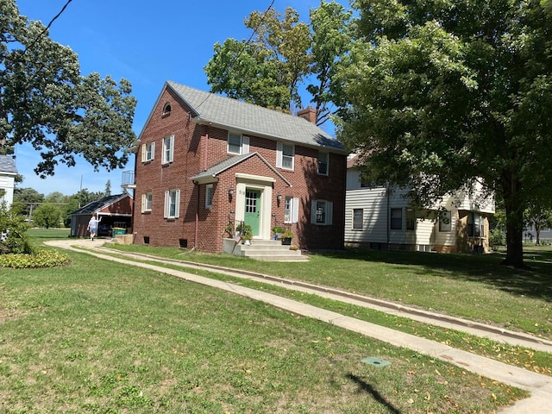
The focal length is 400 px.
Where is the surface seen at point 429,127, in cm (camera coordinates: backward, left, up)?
(-1437, -544, 283)

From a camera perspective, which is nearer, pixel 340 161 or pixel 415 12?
pixel 415 12

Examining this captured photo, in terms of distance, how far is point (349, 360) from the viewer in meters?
4.90

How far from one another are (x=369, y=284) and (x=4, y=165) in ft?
60.7

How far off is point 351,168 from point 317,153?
4.88 m

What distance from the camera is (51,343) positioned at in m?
4.64

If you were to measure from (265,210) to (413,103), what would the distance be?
300 inches

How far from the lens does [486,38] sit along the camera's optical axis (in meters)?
14.1

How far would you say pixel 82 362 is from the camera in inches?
164

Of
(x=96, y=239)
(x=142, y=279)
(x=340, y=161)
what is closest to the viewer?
(x=142, y=279)

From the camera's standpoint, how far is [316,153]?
886 inches

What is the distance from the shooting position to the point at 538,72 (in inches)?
495

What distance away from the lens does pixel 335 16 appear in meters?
30.9

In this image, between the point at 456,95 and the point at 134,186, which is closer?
the point at 456,95

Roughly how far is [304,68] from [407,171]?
20.0m

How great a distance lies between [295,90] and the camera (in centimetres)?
3569

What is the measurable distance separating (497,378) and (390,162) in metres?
12.2

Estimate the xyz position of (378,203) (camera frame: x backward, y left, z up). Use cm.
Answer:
(-2861, -723, 27)

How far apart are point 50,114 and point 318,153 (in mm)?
21319

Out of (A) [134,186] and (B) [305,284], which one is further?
(A) [134,186]

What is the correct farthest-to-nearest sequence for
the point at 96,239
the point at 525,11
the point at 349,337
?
the point at 96,239
the point at 525,11
the point at 349,337

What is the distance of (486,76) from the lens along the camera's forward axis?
46.5ft

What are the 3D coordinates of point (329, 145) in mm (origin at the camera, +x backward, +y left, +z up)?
(-22688, -2976, 3459)
